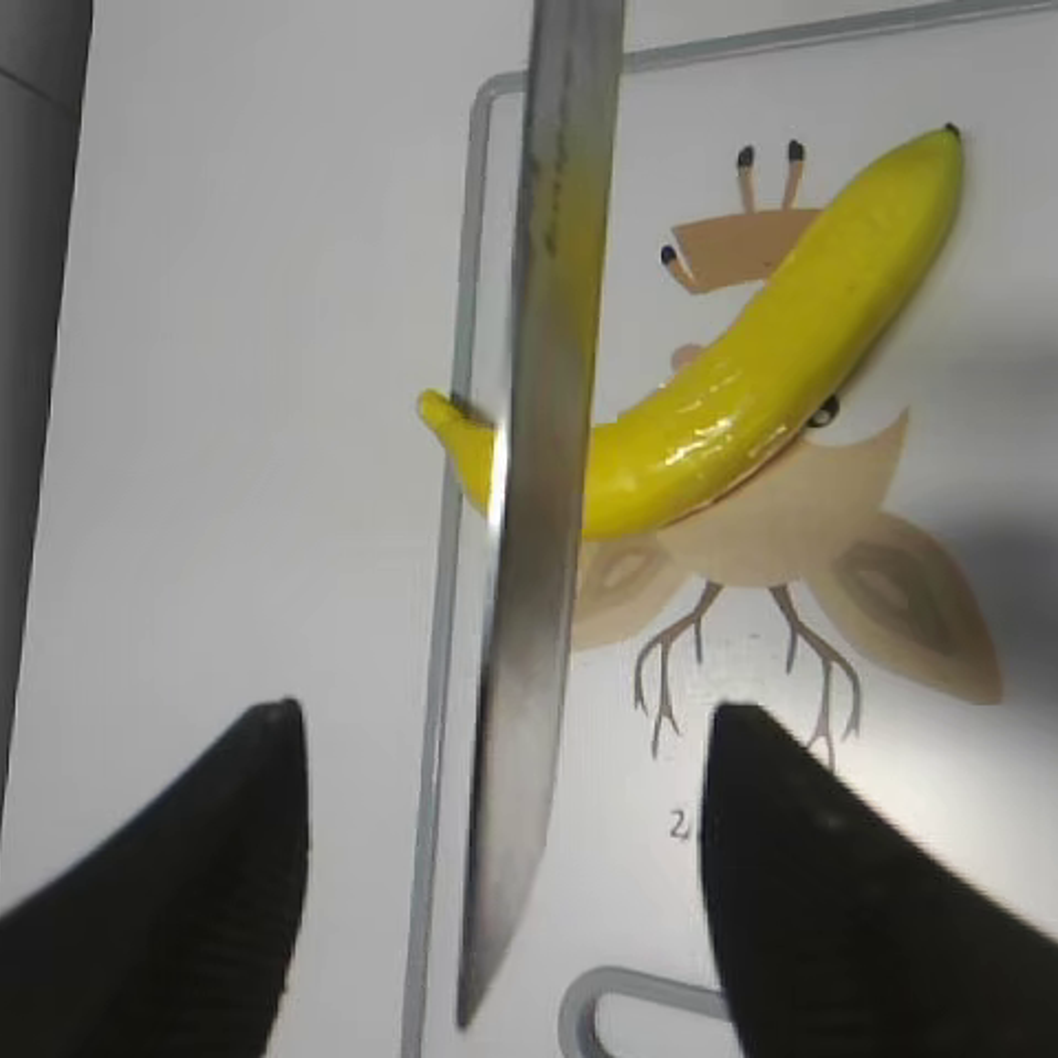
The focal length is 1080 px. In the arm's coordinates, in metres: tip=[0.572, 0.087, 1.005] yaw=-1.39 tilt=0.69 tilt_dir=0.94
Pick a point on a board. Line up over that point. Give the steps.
Board: at (1006, 752)
Spot straight below the gripper: (869, 694)
Gap right in the picture ≈ 0.034 m
Gap up in the picture ≈ -0.013 m
Picture right, in the arm's axes = (cos(yaw), sin(yaw)) = (cos(-1.39), sin(-1.39)) = (0.180, -0.984)
Picture up, in the arm's axes = (-sin(yaw), cos(yaw)) = (0.984, 0.180)
Move = gap right × picture right + gap up × picture up = 0.034 × (0.180, -0.984) + (-0.013) × (0.984, 0.180) = (-0.007, -0.036) m
Goal = tip + move = (0.572, 0.087) + (-0.007, -0.036) = (0.565, 0.051) m
Length of the move = √((-0.007)² + (-0.036)²) = 0.037 m
Lined up to begin with (within 0.02 m)? 0.037 ≥ 0.02, so no
